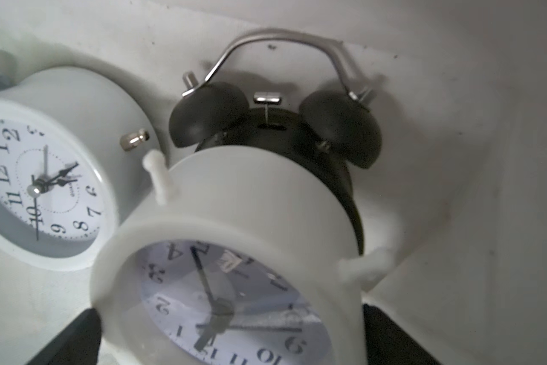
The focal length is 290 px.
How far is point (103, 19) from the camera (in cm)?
13.4
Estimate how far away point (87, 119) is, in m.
0.125
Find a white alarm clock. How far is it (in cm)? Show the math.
Pixel: (47, 142)
Opposite edges: (41, 267), (44, 70)
Size in the image = sqrt((44 - 41)^2 + (267 - 70)^2) = 197 px
True size ≈ 8.9 cm
Depth = focal length * true size / size in the image = 290 * 8.9 / 197 = 13.1 cm
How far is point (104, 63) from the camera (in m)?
0.138
